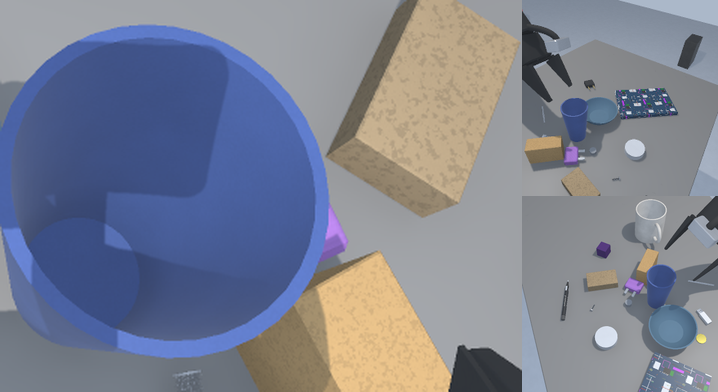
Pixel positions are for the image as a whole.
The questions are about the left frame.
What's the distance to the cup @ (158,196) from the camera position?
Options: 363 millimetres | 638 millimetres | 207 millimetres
207 millimetres
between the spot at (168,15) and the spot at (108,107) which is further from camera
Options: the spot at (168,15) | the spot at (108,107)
the spot at (168,15)
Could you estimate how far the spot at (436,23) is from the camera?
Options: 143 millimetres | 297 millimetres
297 millimetres
